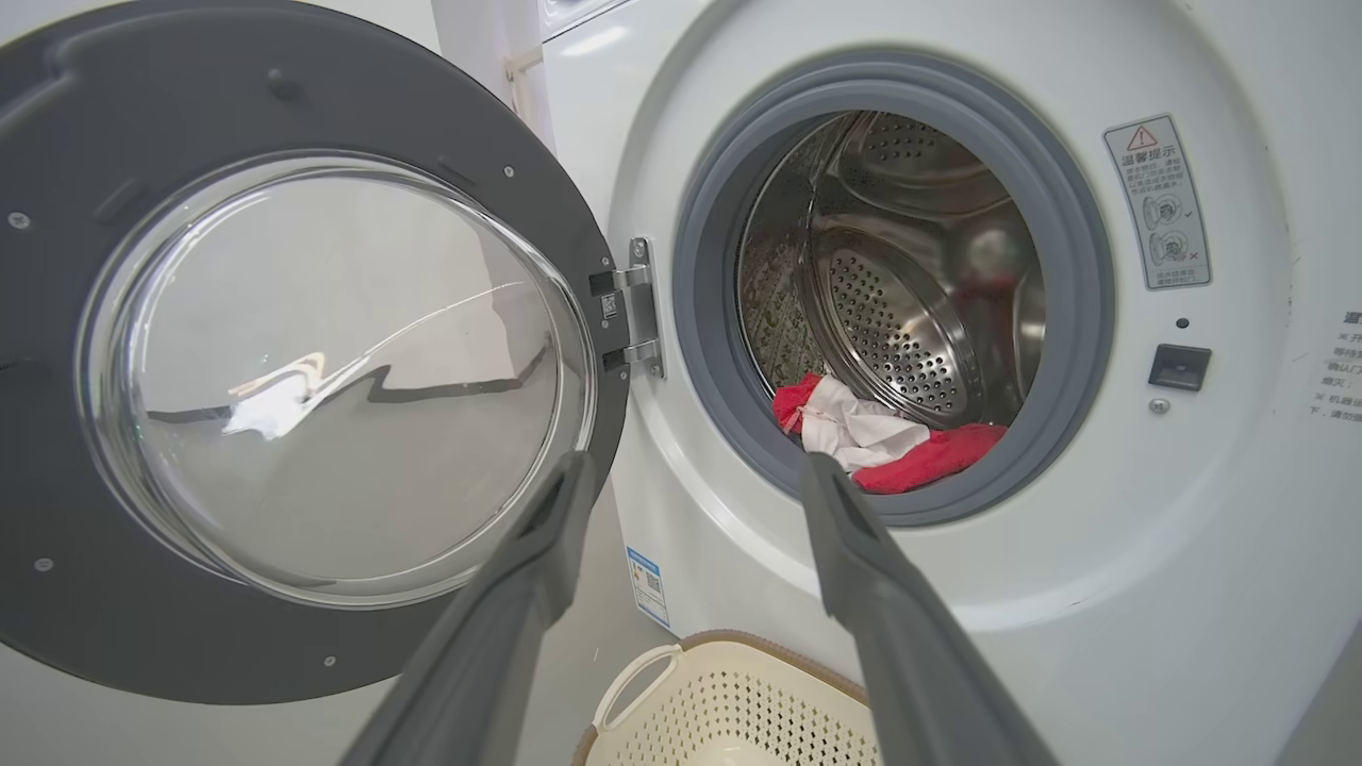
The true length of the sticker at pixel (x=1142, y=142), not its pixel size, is 79mm.
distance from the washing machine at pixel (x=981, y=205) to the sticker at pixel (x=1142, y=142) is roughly 374mm
